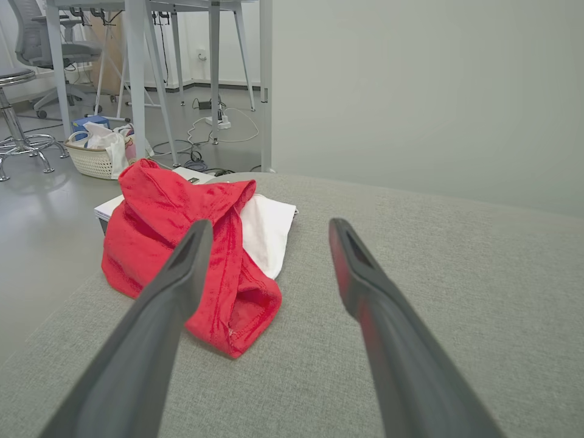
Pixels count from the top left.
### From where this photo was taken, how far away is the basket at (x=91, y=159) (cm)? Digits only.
118.5

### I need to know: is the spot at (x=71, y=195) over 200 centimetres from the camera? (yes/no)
No.

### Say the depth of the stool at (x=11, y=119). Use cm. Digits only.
119.8

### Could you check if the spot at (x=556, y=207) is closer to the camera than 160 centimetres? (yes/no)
Yes.

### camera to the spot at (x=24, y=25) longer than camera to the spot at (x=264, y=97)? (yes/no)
Yes.

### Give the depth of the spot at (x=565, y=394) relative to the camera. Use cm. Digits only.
22.6

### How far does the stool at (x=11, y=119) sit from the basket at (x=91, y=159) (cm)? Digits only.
48.6

